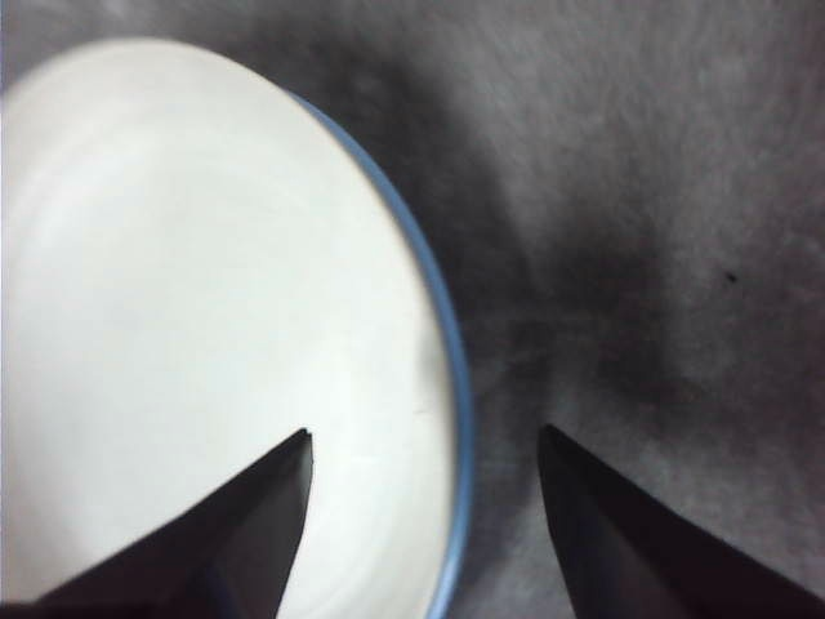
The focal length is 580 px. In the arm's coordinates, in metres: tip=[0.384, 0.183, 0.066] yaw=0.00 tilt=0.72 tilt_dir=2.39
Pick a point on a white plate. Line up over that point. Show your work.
White plate: at (195, 324)
Spot straight below the gripper: (462, 439)
Offset right in the picture ≈ -0.094 m
Offset up in the picture ≈ 0.029 m
Picture right, in the arm's axes = (cos(yaw), sin(yaw)) = (cos(0.00), sin(0.00)) = (1.000, 0.000)
Picture up, in the arm's axes = (-sin(yaw), cos(yaw)) = (0.000, 1.000)
Move = offset right × picture right + offset up × picture up = -0.094 × (1.000, 0.000) + 0.029 × (0.000, 1.000) = (-0.094, 0.029) m
New position = tip + move = (0.384, 0.183) + (-0.094, 0.029) = (0.290, 0.212) m
Distance to move = √((-0.094)² + 0.029²) = 0.098 m
Lined up already (within 0.02 m)? 0.098 ≥ 0.02, so no
